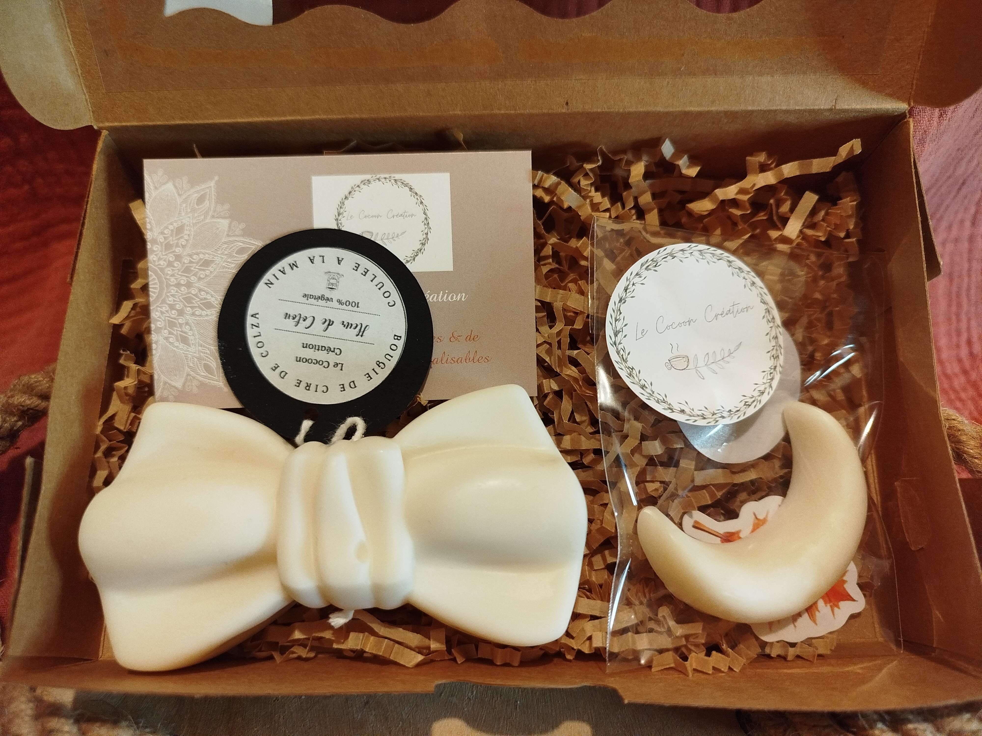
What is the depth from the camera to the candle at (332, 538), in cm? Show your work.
Edge pixels: (78, 541), (585, 513)
Actual size across the line of sight ≈ 10.4 cm
Size in pixels = √((585 - 78)² + (541 - 513)²) = 508 px
Focal length ≈ 680 px
Depth = focal length · actual size / size in pixels = 680 · 10.4 / 508 = 13.9 cm
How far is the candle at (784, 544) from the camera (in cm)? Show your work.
Edge pixels: (669, 591), (858, 455)
Actual size across the line of sight ≈ 4.9 cm
Size in pixels = √((858 - 669)² + (591 - 455)²) = 233 px
Depth = focal length · actual size / size in pixels = 680 · 4.9 / 233 = 14.3 cm
